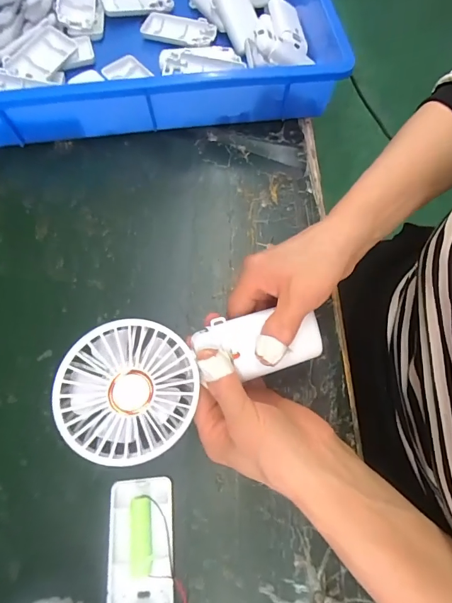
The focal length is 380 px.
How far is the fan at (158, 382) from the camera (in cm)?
26.3
